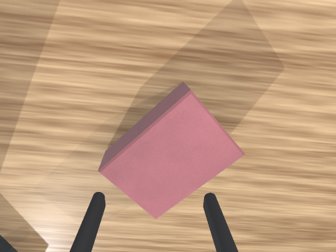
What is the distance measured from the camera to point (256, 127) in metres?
0.166

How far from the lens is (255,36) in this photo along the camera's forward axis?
0.472 feet

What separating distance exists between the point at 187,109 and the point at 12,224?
179 mm

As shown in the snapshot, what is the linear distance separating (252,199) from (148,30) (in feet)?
0.506

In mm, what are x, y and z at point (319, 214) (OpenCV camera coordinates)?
(132, 78, 200)

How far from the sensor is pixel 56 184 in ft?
0.548

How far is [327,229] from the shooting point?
208 millimetres

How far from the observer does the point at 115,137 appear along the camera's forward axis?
15.8cm

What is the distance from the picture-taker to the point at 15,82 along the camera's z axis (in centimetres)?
13.9

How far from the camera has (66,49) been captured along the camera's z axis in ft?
0.444

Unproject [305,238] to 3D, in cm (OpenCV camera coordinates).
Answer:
(12.7, 10.4, 20.9)

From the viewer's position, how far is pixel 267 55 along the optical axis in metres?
0.149

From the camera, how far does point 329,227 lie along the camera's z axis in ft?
0.679

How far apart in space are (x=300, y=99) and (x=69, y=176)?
0.582 feet

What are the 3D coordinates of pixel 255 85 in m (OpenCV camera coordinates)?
(0.058, -0.027, 0.155)
